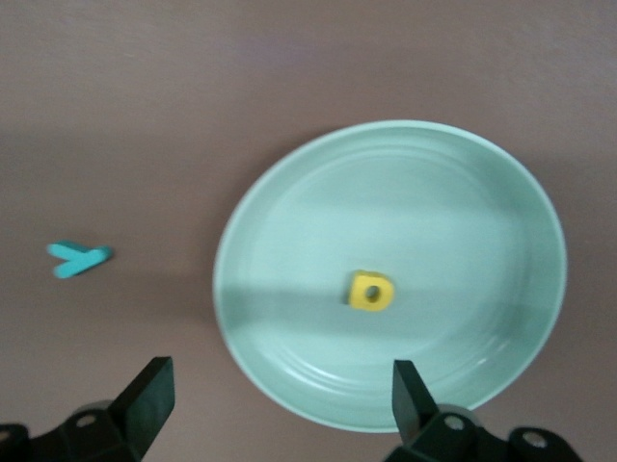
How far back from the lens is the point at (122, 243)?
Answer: 0.231 metres
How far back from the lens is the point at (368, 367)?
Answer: 0.254 metres
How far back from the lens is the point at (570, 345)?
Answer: 0.251 metres
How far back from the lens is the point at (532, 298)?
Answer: 0.220 metres
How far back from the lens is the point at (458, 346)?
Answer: 0.245 metres
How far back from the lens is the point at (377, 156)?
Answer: 0.203 metres
